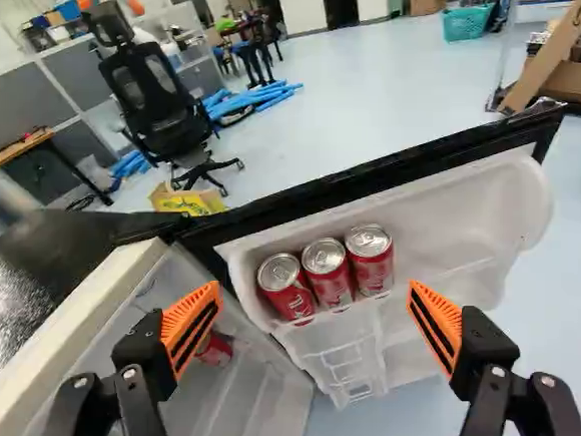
(1) Could you work out the distance between the door shelf at x=456, y=225 and the spot at x=95, y=113? Give it in metres. Number only.
Solution: 3.275
(2) Give me the range from the camera to the door shelf at x=456, y=225. Give it in metres. Number only.
Solution: 0.307
(3) Give me the depth of the spot at x=447, y=149. Give it in metres. Number only.
Solution: 0.241
(4) Which would the camera see as farther away: the spot at x=50, y=187 or the spot at x=578, y=120?
Solution: spot at x=50, y=187
(5) Check whether the distance from the camera to the spot at x=158, y=349 is below 0.2 metres.
Solution: yes
